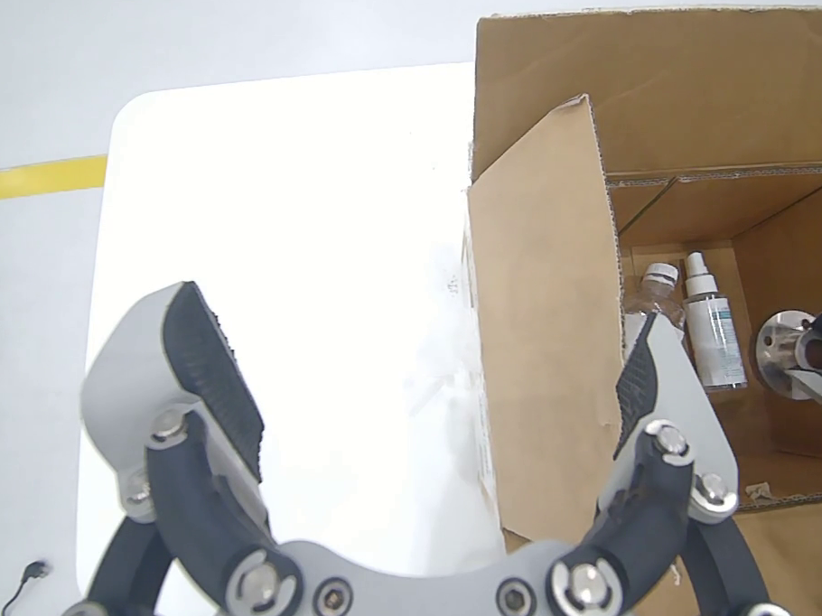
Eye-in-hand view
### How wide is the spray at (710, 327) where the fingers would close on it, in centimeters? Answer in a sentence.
The spray at (710, 327) is approximately 4.1 cm in width.

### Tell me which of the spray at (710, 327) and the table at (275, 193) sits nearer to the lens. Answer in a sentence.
Of the spray at (710, 327) and the table at (275, 193), the camera is closer to the spray.

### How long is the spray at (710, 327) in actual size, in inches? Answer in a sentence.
The physical length of the spray at (710, 327) comes to roughly 5.3 in.

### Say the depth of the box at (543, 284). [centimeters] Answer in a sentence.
Seen from the camera, the box at (543, 284) lies at a depth of 23.2 cm.

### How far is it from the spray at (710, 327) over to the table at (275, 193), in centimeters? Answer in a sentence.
Between the spray at (710, 327) and the table at (275, 193), the distance is 47.8 cm.

